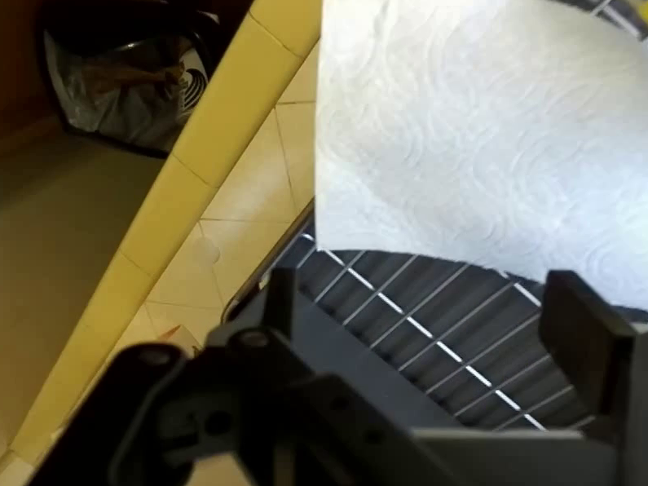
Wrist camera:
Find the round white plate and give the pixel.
I don't see a round white plate.
please estimate depth for the spot at <2, 183>
1219 mm
Give a pixel on the dish rack, and its distance along the optical axis in mm.
<459, 359>, 456 mm
